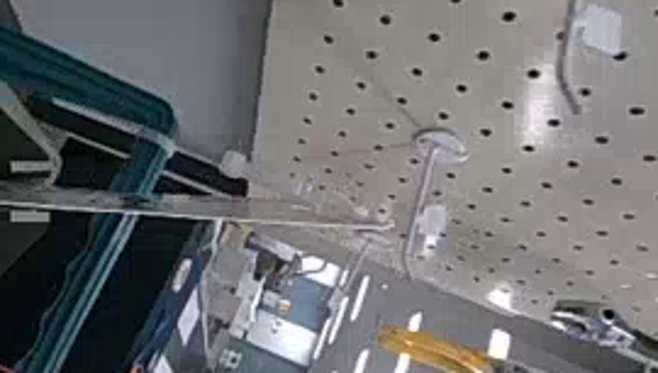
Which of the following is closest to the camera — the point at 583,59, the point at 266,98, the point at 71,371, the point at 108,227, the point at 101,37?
the point at 108,227

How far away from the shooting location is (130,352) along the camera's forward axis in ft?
4.720

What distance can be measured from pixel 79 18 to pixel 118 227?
0.320 metres

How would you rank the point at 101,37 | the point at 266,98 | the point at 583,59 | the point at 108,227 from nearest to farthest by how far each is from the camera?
the point at 108,227 < the point at 583,59 < the point at 266,98 < the point at 101,37

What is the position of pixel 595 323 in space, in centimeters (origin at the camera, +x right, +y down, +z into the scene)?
(15.7, 8.2, 33.3)

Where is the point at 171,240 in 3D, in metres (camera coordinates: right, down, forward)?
(-0.499, 0.170, 1.628)

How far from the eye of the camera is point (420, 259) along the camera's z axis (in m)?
0.541

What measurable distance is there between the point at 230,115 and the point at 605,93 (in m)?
0.302

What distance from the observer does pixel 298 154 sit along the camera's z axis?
45.2 centimetres

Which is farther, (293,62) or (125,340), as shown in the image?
(125,340)

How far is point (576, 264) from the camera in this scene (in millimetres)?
457

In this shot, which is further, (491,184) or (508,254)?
(508,254)

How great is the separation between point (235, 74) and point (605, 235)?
308 millimetres

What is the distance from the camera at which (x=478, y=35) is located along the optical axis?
29.8 cm

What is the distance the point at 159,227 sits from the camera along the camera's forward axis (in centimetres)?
164.0

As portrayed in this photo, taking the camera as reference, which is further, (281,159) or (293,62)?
(281,159)

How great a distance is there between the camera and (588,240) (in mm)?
423

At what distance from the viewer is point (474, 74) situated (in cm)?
32.1

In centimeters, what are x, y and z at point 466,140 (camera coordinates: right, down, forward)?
(9.1, -3.1, 37.2)

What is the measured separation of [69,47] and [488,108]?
38.1 centimetres

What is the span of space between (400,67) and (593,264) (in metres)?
0.244

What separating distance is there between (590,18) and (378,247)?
36.4 centimetres

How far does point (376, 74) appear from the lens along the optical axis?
345 mm
